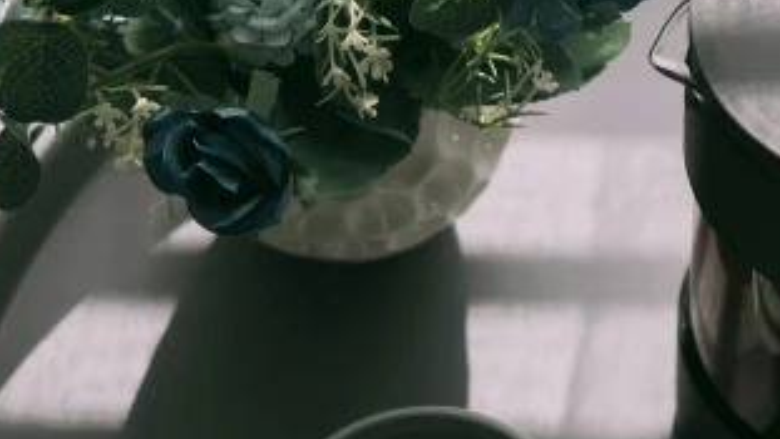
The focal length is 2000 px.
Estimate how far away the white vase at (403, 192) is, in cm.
71.0
